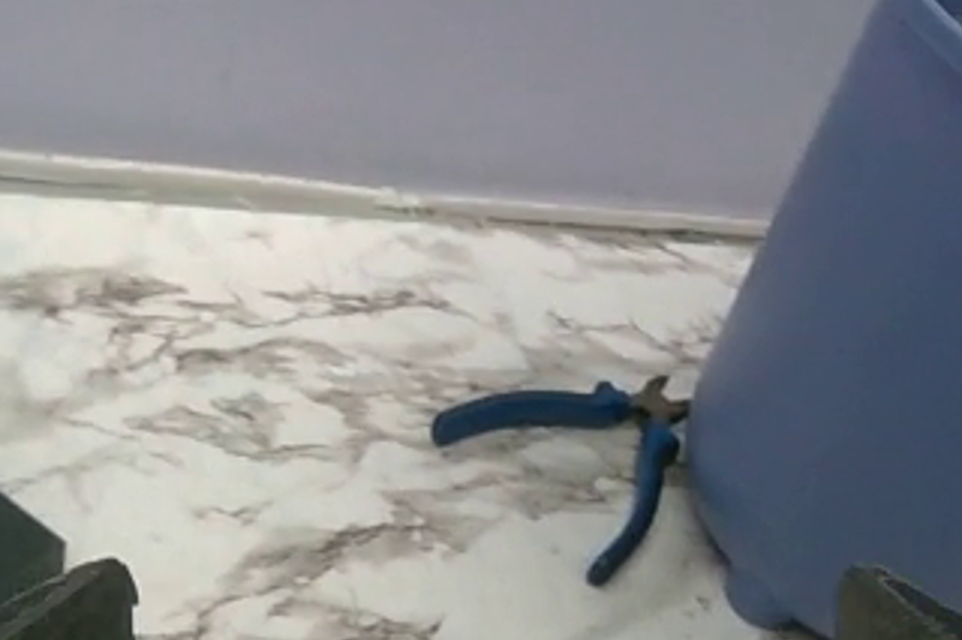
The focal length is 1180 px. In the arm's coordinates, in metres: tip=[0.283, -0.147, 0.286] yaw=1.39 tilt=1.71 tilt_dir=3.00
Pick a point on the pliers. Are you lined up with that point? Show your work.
Pliers: at (521, 407)
Where the gripper would land if it went straight down: below the picture
Error right in the picture ≈ 0.086 m
Error up in the picture ≈ 0.355 m
Picture right, in the arm's axes = (cos(yaw), sin(yaw)) = (cos(1.39), sin(1.39)) = (0.180, 0.984)
Picture up, in the arm's axes = (-sin(yaw), cos(yaw)) = (-0.984, 0.180)
Move = error right × picture right + error up × picture up = 0.086 × (0.180, 0.984) + 0.355 × (-0.984, 0.180) = (-0.334, 0.149) m
Target = tip + move = (0.283, -0.147) + (-0.334, 0.149) = (-0.051, 0.002) m
Distance to move = √((-0.334)² + 0.149²) = 0.366 m
Lined up (within 0.02 m)? 0.366 ≥ 0.02, so no
